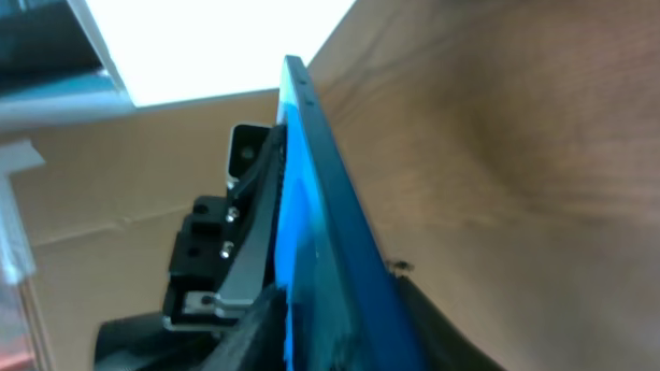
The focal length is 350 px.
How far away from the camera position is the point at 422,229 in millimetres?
506

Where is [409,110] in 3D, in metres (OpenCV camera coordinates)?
(0.107, -0.102, 0.473)

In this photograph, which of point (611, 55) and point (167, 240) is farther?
point (167, 240)

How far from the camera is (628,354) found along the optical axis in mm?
291

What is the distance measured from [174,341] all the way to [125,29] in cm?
41.7

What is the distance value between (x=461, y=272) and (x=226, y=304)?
376 millimetres

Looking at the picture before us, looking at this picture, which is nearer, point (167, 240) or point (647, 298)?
point (647, 298)

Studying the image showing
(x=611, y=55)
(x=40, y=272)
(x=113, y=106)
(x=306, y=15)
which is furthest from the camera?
(x=113, y=106)

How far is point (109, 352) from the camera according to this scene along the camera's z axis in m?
0.20

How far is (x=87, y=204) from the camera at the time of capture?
0.61m

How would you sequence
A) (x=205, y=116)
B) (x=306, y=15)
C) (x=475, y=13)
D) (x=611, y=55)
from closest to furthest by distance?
1. (x=611, y=55)
2. (x=475, y=13)
3. (x=306, y=15)
4. (x=205, y=116)

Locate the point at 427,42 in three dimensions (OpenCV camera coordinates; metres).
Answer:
(0.115, -0.170, 0.411)

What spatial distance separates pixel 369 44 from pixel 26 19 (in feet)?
1.53

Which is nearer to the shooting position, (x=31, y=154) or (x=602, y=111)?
(x=602, y=111)

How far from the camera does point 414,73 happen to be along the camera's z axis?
0.44 meters

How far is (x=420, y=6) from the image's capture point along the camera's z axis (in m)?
0.41

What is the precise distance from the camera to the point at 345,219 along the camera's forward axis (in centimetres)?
8.4

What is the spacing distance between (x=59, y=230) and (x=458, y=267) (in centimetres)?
64.0

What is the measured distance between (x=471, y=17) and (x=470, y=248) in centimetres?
26.1

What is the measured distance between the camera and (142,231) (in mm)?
647

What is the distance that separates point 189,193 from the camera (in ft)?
2.29

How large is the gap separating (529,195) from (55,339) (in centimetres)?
72.3

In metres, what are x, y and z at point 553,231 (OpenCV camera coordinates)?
(0.208, 0.043, 0.325)
